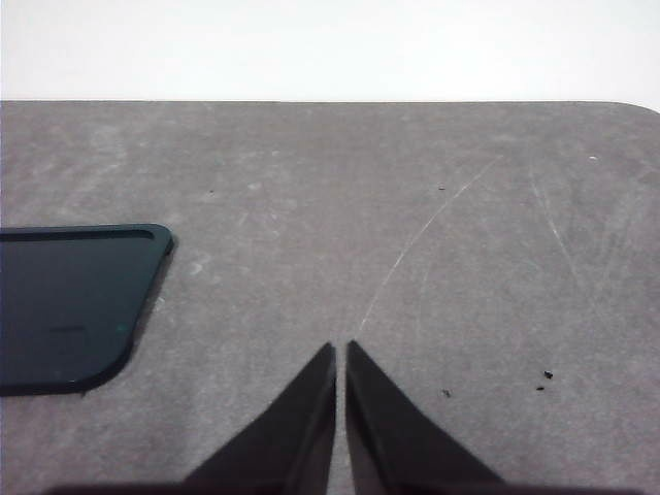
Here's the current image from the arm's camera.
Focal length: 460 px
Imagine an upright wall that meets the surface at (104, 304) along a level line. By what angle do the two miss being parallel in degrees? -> 89°
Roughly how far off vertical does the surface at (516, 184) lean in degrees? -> 90°
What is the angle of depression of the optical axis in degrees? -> 34°
